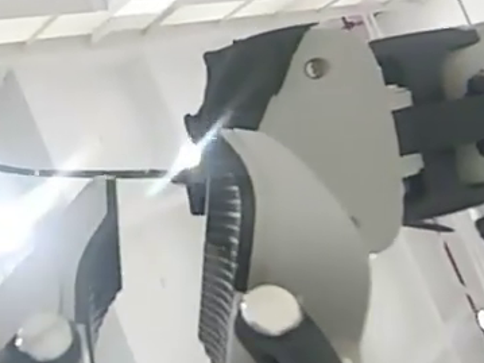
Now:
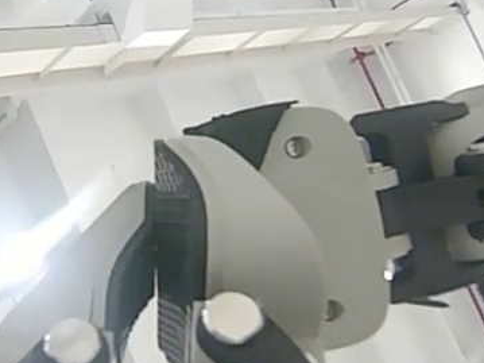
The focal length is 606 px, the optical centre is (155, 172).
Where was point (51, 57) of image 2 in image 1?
[38, 25]
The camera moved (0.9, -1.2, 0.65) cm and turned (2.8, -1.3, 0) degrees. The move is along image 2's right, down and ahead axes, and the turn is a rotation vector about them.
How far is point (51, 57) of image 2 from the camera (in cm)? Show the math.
Same point in image 1: (38, 25)
Lens distortion: small
Without the rotation = (38, 25) rotated by (-2.8, 1.3, 0) degrees = (53, 57)
Parallax in x = 53 - 51 = 2 px, too small to triangulate
Depth by eye ≈ 609.1 cm
